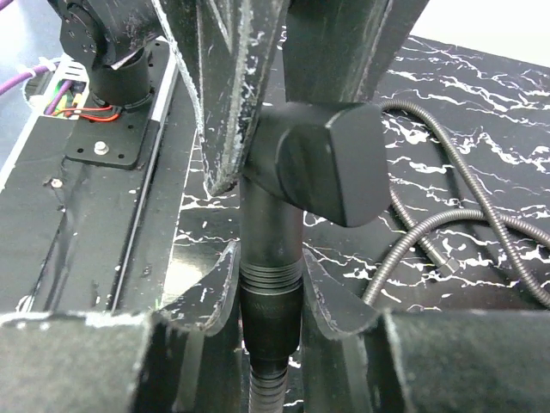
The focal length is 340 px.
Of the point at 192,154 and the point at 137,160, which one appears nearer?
the point at 137,160

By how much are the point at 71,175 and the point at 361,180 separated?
1.141 feet

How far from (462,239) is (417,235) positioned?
0.079 m

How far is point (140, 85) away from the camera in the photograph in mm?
361

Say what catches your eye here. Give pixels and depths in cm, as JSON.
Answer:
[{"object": "ridged collar", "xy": [271, 301], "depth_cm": 10.6}, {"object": "desk", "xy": [481, 86], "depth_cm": 55.3}, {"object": "hose", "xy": [430, 228], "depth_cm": 37.4}]

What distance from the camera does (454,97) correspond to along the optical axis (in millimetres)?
523

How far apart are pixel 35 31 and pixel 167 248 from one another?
1.097 feet

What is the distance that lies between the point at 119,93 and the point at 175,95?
83mm

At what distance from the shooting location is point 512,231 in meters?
0.422

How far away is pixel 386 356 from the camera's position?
3.2 cm

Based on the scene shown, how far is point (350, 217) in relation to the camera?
6.8cm

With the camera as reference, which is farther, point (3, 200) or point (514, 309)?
point (514, 309)

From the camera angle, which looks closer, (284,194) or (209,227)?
(284,194)

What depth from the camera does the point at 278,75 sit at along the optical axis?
18.30 inches

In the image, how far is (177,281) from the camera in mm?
311

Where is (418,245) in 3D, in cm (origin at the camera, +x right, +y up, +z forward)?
(15.9, -4.0, 38.3)

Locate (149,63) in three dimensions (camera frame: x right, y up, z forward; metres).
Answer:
(-0.161, 0.184, 0.420)

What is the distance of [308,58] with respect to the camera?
103mm
